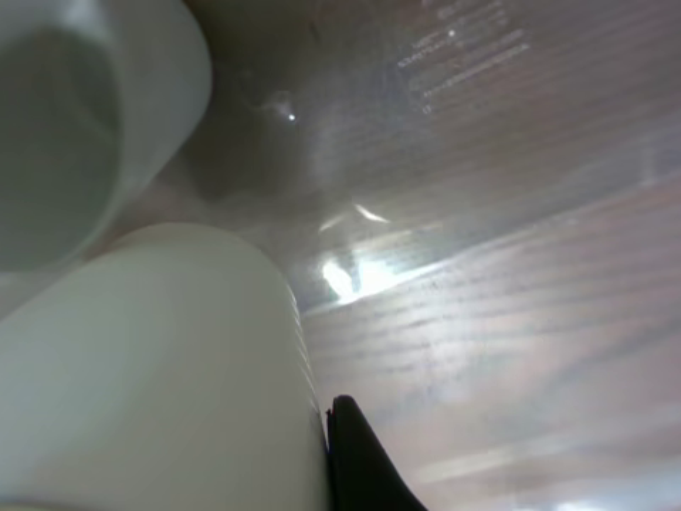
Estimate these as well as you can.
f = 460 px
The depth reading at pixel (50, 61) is 0.147 meters.
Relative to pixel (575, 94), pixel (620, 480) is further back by 0.071 meters.
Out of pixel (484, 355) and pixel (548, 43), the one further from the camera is pixel (484, 355).
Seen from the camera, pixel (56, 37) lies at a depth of 0.143 meters.
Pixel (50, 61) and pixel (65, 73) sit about 0.006 meters from each other.
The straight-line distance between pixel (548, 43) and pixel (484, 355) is 0.120 meters.
